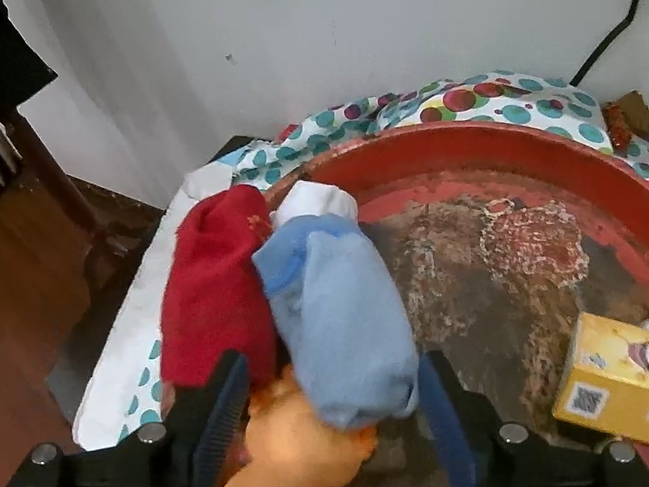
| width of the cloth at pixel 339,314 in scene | 5 cm |
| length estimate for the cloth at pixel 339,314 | 9 cm |
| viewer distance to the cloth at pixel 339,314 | 14 cm |
